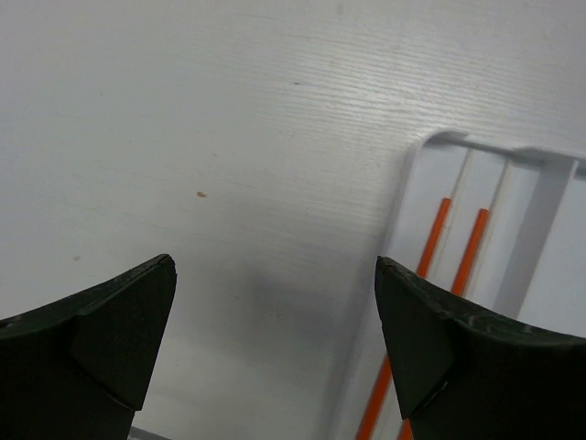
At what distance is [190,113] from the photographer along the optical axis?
251mm

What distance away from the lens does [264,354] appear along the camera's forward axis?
0.27m

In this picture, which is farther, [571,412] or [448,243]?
[448,243]

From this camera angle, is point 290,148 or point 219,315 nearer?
point 290,148

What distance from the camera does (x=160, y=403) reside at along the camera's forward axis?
293 mm

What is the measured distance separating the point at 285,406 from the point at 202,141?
20.6 cm

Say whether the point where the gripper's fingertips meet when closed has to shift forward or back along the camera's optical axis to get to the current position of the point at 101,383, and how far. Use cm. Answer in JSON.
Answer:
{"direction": "back", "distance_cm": 5.8}

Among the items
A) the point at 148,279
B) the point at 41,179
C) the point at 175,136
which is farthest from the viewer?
the point at 41,179

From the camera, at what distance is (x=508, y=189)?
0.721 feet

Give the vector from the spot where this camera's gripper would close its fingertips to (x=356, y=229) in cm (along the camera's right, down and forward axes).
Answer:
(5.3, -1.3, 9.3)

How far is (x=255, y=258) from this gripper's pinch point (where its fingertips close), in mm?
111

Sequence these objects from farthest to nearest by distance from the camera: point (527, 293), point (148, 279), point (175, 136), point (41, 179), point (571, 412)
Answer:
point (41, 179) → point (175, 136) → point (527, 293) → point (148, 279) → point (571, 412)

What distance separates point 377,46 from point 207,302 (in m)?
0.21

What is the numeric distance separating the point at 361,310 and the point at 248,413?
12.4 cm

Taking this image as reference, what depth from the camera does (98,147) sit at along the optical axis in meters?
0.27

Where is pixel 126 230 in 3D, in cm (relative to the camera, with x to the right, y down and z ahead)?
(-12.2, 0.5, 27.4)

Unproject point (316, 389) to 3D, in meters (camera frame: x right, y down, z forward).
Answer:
(0.023, 0.123, 0.266)

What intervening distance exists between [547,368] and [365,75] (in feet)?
0.69

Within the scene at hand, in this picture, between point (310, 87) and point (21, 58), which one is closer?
point (310, 87)

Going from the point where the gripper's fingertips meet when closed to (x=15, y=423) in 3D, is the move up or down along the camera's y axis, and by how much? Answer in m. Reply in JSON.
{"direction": "down", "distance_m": 0.021}

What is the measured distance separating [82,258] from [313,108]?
21.4 cm

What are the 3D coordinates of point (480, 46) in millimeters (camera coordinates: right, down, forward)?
(117, -106, 213)

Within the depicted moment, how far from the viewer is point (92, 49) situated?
257 mm

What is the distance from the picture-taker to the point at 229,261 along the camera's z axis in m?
0.26

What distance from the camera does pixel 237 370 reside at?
0.904 ft

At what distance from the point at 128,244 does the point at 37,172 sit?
94 mm

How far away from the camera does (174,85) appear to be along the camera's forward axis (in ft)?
0.82
